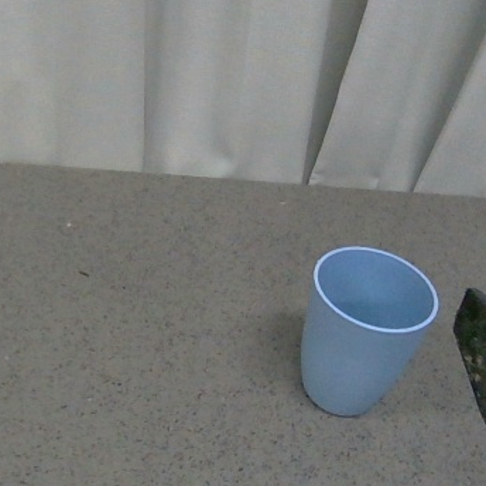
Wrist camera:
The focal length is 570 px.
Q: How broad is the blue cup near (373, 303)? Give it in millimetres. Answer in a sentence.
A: Measured across, the blue cup near (373, 303) comes to 70 mm.
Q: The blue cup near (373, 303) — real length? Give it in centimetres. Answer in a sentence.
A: At full length, the blue cup near (373, 303) measures close to 12 cm.
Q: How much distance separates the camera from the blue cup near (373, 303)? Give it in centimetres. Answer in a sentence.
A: The camera sees the blue cup near (373, 303) at a depth of 41 cm.
